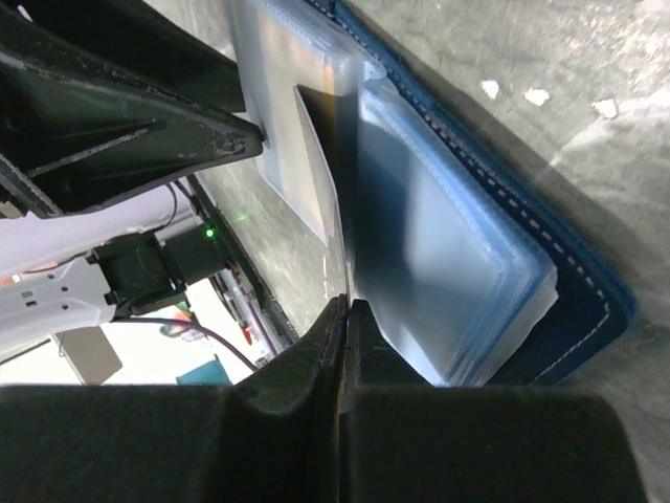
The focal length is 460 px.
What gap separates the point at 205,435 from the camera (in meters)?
0.032

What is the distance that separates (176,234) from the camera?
1.800 feet

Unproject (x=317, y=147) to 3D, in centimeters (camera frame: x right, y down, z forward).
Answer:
(-0.5, -3.1, 13.7)

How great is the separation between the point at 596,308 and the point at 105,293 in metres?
0.489

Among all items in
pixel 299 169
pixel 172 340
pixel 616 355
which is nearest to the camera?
pixel 616 355

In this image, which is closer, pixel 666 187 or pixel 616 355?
pixel 666 187

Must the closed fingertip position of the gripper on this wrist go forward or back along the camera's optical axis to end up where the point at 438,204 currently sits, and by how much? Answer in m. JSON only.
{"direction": "back", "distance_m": 0.050}

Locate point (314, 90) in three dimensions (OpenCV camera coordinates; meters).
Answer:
(-0.006, -0.046, 0.130)

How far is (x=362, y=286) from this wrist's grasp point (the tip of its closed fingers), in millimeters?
16

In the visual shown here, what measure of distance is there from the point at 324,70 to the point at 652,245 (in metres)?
0.088

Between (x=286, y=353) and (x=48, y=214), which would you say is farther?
(x=48, y=214)

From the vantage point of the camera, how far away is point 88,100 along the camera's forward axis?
0.515 ft

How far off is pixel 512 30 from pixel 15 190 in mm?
172

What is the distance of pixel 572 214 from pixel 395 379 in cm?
4.5

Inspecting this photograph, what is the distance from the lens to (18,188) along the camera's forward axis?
16.7cm

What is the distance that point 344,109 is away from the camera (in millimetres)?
122

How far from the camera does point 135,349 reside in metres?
3.318

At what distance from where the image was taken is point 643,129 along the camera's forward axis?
0.205 feet

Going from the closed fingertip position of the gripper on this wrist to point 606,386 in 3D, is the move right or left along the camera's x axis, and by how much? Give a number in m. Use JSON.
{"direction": "right", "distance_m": 0.054}

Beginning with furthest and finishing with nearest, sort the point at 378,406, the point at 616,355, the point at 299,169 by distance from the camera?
the point at 299,169, the point at 616,355, the point at 378,406

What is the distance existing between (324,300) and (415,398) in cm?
25.7

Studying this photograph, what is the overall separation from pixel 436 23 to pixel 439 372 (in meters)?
0.092

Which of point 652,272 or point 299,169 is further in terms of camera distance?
point 299,169

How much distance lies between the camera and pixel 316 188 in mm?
163

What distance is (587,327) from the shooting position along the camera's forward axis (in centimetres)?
8.4

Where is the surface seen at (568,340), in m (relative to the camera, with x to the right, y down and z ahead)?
(0.048, 0.018, 0.090)

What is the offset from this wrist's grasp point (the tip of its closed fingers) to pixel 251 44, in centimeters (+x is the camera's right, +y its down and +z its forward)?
(-3.3, -8.8, 0.6)
